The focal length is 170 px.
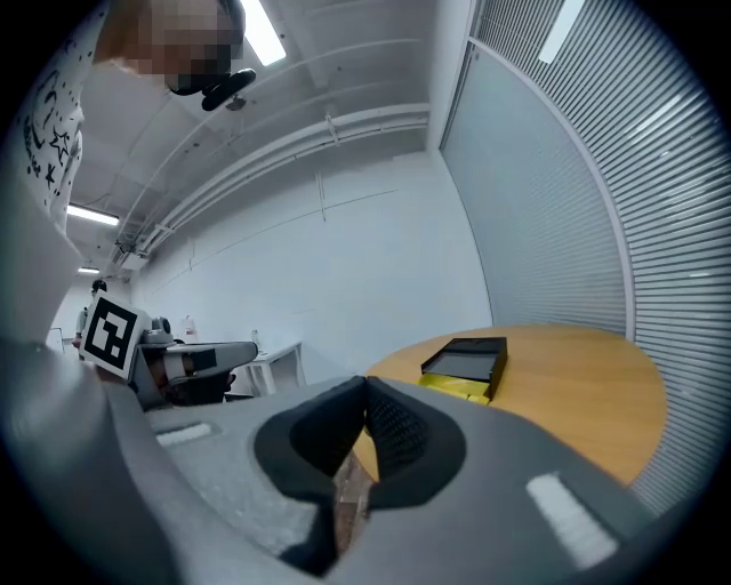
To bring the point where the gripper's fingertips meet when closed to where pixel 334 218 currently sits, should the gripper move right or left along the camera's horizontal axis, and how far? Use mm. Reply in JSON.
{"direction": "left", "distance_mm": 350}

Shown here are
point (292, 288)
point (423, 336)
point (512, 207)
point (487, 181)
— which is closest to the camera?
point (512, 207)

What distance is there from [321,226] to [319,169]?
82.1cm

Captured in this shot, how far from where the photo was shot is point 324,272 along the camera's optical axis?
1782 mm

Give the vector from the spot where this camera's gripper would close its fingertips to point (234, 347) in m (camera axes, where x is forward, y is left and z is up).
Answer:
(0.059, 0.145, -0.012)

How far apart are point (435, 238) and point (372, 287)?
81.1 cm

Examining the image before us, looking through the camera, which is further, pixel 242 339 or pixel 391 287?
pixel 242 339

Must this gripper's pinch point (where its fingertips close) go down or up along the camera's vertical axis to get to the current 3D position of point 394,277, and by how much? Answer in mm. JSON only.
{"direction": "up", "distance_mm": 196}

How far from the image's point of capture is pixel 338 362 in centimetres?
172.5

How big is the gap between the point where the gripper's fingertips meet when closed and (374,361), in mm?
1708

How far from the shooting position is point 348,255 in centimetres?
175.8

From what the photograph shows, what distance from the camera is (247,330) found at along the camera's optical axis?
1.891 meters

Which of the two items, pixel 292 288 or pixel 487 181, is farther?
pixel 292 288

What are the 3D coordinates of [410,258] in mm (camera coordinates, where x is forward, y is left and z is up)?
(1667, -438, 326)

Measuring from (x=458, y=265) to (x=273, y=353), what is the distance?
1927mm

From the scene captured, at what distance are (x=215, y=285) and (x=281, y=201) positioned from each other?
151.1 cm

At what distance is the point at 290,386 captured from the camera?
1.773m

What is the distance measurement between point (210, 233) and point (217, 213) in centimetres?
34.4

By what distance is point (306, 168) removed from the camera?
1.893 meters

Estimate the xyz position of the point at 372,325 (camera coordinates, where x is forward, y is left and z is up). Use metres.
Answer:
(1.695, -0.063, -0.334)

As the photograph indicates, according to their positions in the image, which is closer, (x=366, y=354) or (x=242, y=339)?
(x=366, y=354)

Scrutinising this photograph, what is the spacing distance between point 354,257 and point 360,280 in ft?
0.805

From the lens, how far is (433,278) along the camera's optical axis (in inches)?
63.98

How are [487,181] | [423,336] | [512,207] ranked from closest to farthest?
[512,207]
[487,181]
[423,336]

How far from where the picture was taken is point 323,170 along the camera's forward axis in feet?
6.095

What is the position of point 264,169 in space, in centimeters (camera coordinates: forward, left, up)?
(157.6, 117.8, 140.8)

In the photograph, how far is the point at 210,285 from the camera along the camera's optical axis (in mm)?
2020
